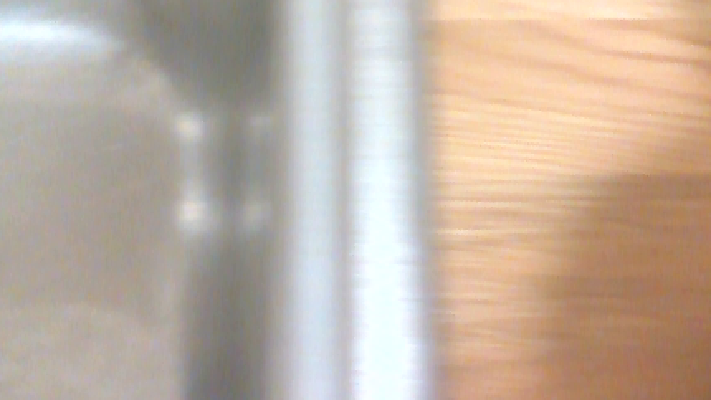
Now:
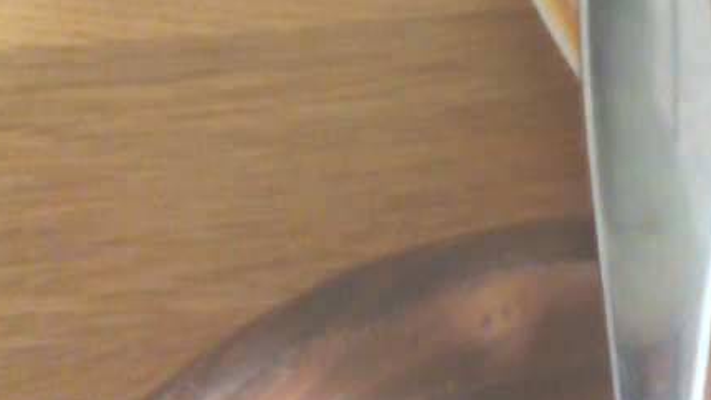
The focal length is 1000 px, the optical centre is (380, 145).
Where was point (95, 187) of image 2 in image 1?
[665, 257]
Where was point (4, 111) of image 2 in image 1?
[612, 210]
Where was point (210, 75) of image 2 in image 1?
out of view
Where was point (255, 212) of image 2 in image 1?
out of view
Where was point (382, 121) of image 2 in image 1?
out of view
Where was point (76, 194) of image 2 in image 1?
[655, 260]
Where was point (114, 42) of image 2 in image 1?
[668, 174]
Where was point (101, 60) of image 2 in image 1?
[662, 184]
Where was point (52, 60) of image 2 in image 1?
[636, 182]
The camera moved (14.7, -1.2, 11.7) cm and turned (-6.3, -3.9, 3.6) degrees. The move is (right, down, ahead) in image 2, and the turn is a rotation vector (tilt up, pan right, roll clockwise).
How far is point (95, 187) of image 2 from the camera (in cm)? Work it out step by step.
In image 1: (665, 257)
Lens distortion: small
With the camera's turn undone = (665, 257) rotated by (6.3, 3.9, -3.6) degrees = (742, 127)
Disparity in x = 742 - 95 = 647 px
Pixels from centre = 742 - 380 = 362 px
Depth = (focal length × move right - pixels from centre × move ahead) / disparity = (1000 × 14.7 - 362 × 11.7) / 647 = (14700 - 4235.4) / 647 = 10464.6 / 647 = 16.2 cm
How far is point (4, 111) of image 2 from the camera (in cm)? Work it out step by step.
In image 1: (612, 210)
Lens distortion: small
With the camera's turn undone = (612, 210) rotated by (6.3, 3.9, -3.6) degrees = (685, 83)
Disparity in x = 685 - 4 = 681 px
Pixels from centre = 685 - 380 = 305 px
Depth = (focal length × move right - pixels from centre × move ahead) / disparity = (1000 × 14.7 - 305 × 11.7) / 681 = (14700 - 3568.5) / 681 = 11131.5 / 681 = 16.3 cm
